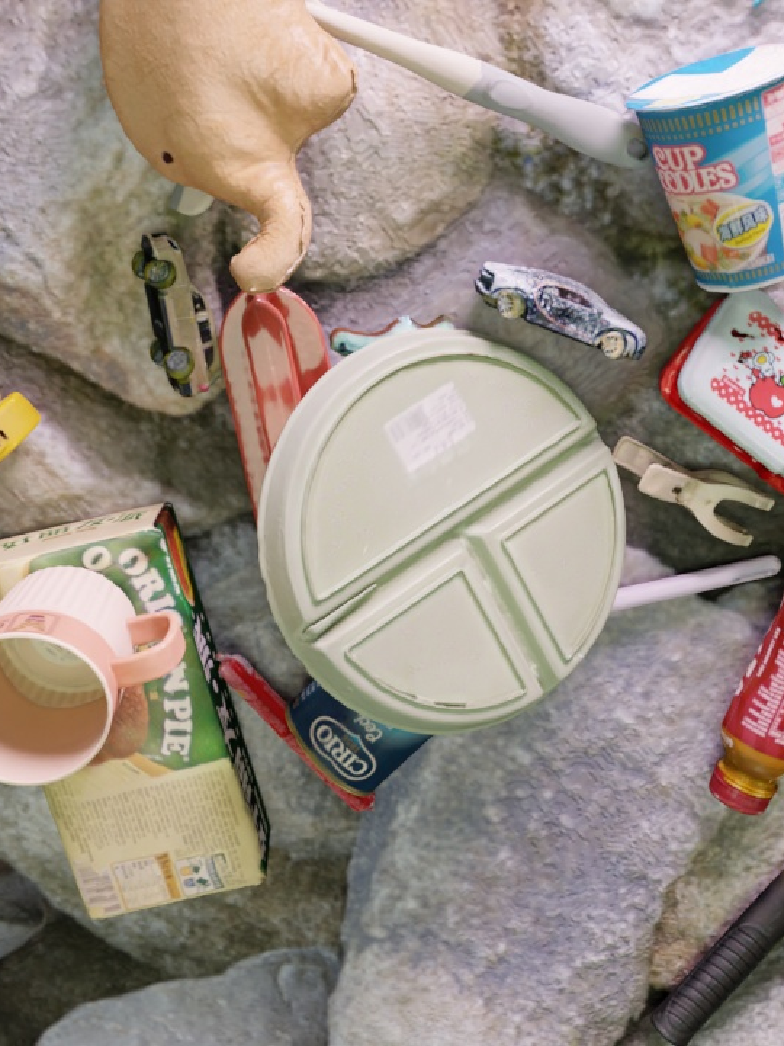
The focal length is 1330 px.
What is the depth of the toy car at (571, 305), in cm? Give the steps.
Opposite edges: (477, 275), (646, 341)
Actual size across the line of sight ~ 10.3 cm
Size in pixels = sqrt((646 - 477)**2 + (341 - 275)**2) = 181 px
Distance = focal length * actual size / size in pixels = 1330 * 10.3 / 181 = 75.7 cm
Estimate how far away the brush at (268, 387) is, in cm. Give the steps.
Opposite edges: (228, 307), (257, 505)
Actual size across the line of sight ~ 11.2 cm
Size in pixels = sqrt((257 - 228)**2 + (505 - 307)**2) = 200 px
Distance = focal length * actual size / size in pixels = 1330 * 11.2 / 200 = 74.5 cm
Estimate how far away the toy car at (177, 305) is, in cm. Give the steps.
Opposite edges: (159, 233), (193, 396)
Actual size across the line of sight ~ 9.3 cm
Size in pixels = sqrt((193 - 159)**2 + (396 - 233)**2) = 167 px
Distance = focal length * actual size / size in pixels = 1330 * 9.3 / 167 = 74.1 cm
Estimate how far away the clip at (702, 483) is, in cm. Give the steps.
Opposite edges: (612, 452), (752, 537)
Actual size across the line of sight ~ 9.8 cm
Size in pixels = sqrt((752 - 612)**2 + (537 - 452)**2) = 164 px
Distance = focal length * actual size / size in pixels = 1330 * 9.8 / 164 = 79.5 cm
